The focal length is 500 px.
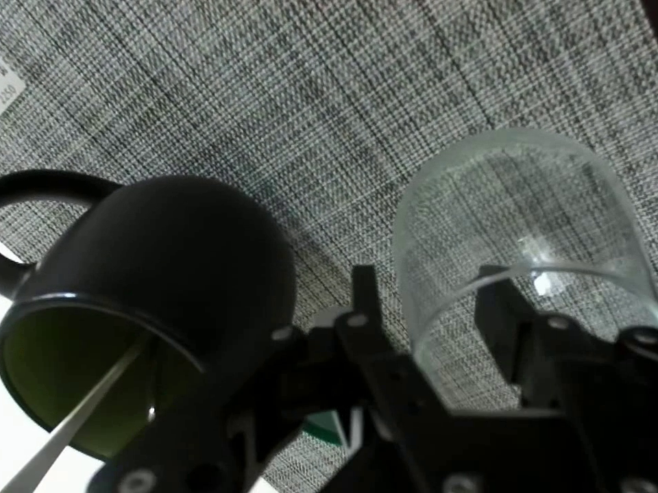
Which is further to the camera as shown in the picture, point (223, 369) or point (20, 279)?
point (20, 279)

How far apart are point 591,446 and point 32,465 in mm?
188

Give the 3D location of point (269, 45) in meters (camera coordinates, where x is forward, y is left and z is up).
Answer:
(0.214, 0.025, 0.085)

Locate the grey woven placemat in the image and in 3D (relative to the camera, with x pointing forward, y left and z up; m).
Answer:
[277, 82], at (0.222, 0.023, 0.072)

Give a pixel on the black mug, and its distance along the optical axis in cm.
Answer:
[174, 253], 18.1 cm

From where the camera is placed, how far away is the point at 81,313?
0.207 meters

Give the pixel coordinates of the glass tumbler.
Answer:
[544, 230]

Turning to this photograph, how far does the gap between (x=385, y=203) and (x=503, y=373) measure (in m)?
0.118

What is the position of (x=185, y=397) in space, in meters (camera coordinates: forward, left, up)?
(0.097, 0.028, -0.029)

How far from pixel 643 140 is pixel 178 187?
0.197 meters

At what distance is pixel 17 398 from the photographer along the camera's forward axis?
190mm

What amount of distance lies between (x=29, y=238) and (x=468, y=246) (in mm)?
246

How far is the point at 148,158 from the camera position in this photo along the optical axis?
0.252m

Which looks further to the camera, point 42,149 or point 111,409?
point 42,149

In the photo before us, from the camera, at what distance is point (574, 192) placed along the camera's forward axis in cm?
22.2

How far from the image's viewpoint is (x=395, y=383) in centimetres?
9.5

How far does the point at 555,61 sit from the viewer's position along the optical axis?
0.200 metres

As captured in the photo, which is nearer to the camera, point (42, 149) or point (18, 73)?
point (18, 73)

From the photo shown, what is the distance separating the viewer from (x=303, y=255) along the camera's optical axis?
0.268 m

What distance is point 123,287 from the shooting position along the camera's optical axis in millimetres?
163
